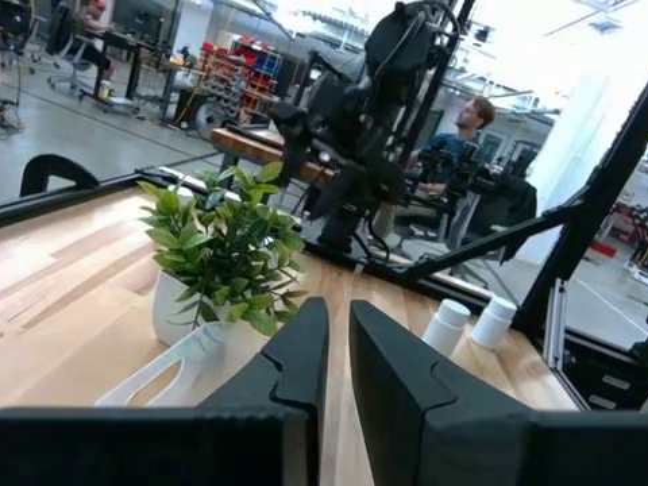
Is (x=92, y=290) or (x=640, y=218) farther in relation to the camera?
(x=640, y=218)

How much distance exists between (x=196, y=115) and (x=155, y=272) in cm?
414.0

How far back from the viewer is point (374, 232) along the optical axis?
772 millimetres

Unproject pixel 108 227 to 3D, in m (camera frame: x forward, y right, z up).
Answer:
(0.565, -0.286, 0.021)

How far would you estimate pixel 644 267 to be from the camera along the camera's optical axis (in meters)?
3.812

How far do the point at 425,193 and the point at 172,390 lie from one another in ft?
6.071

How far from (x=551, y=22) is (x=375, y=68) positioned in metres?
4.305

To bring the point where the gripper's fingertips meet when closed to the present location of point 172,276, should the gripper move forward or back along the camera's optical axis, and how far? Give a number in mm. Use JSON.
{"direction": "forward", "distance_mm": 249}

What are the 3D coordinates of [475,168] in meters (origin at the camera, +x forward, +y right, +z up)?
(1.600, 0.544, 0.269)

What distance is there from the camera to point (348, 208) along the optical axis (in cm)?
75.9

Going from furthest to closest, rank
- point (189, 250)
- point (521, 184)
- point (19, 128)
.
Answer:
point (19, 128)
point (521, 184)
point (189, 250)

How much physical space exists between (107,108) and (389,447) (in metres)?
5.413

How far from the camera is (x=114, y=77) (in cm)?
451.3

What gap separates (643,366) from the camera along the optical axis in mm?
745

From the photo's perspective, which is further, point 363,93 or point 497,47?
point 497,47

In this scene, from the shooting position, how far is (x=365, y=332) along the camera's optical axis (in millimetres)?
89

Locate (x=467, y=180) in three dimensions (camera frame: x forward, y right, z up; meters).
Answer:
(1.613, 0.519, 0.227)

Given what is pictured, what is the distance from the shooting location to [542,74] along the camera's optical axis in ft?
13.165

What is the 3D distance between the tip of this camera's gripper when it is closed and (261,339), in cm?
35.0

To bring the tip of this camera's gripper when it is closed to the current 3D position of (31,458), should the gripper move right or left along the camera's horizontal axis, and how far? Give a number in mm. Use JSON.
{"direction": "left", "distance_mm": 29}

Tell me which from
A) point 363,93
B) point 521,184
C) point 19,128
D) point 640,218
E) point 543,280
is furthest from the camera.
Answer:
point 640,218

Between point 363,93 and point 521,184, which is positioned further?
point 521,184

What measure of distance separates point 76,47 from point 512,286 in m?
4.642

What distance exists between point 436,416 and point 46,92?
553.2 centimetres

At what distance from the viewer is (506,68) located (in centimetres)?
408.3

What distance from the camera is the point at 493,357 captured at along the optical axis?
0.626 meters

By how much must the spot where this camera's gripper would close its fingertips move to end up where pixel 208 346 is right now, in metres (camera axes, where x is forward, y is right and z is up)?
(0.236, -0.097, -0.063)
